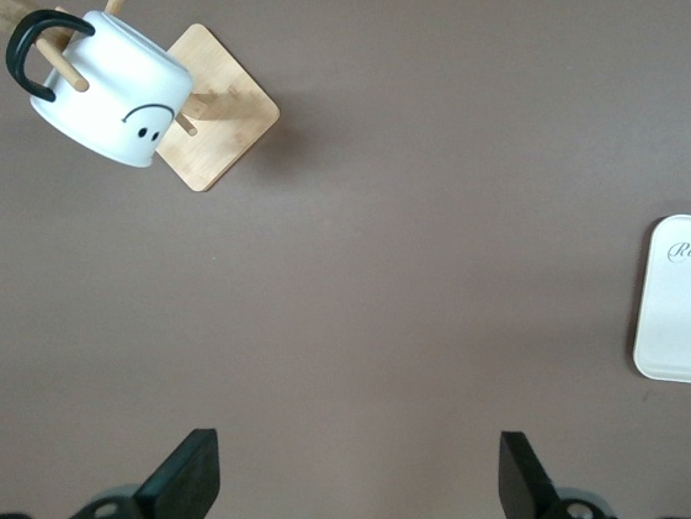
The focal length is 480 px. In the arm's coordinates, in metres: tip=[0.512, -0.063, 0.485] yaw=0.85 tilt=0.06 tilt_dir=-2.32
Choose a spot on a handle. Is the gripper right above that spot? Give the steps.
Handle: pixel (36, 21)
Going straight down, the gripper lands at: (402, 290)
Gap right in the picture ≈ -0.236 m
Gap up in the picture ≈ 0.224 m
Picture right, in the arm's axes = (cos(yaw), sin(yaw)) = (cos(0.85), sin(0.85)) = (0.660, 0.751)
Picture up, in the arm's axes = (-sin(yaw), cos(yaw)) = (-0.751, 0.660)
Move = gap right × picture right + gap up × picture up = -0.236 × (0.660, 0.751) + 0.224 × (-0.751, 0.660) = (-0.324, -0.029) m
Target = tip + move = (0.512, -0.063) + (-0.324, -0.029) = (0.188, -0.092) m
Distance to move = √((-0.324)² + (-0.029)²) = 0.325 m
Lined up (within 0.02 m)? 0.325 ≥ 0.02, so no
